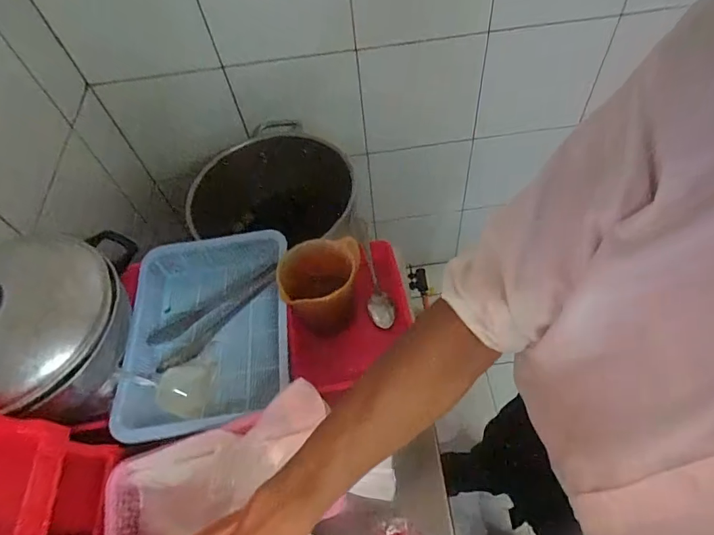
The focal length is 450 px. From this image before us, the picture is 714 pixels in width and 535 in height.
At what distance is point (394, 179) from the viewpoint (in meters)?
1.367

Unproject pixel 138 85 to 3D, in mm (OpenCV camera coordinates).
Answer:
(-493, -411, 1043)

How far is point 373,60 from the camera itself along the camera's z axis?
1110 millimetres

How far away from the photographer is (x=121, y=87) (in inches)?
40.81

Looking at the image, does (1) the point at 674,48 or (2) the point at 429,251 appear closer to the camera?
(1) the point at 674,48

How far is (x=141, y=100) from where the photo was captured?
1.075m

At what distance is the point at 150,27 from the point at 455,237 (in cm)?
106.7

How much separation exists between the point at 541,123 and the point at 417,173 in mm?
373

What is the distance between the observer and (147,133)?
3.706ft

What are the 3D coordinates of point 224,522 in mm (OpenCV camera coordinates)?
(-109, 211, 367)

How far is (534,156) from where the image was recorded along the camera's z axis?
1.365 metres

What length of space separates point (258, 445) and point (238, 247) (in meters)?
0.313

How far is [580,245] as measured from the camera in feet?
0.850

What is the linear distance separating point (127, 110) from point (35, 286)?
68.3 centimetres

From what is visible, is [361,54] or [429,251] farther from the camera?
[429,251]

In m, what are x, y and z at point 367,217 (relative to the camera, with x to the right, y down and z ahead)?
(0.038, -0.158, 1.434)

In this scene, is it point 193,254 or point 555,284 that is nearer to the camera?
point 555,284

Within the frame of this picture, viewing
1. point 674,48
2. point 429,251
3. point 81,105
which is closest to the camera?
point 674,48

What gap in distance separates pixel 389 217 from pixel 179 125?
0.683 meters

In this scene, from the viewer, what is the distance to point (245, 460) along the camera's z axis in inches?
21.72

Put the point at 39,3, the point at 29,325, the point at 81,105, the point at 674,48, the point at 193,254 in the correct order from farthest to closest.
the point at 81,105, the point at 39,3, the point at 193,254, the point at 29,325, the point at 674,48

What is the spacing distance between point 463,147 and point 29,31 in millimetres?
1026

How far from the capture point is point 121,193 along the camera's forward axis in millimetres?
1167
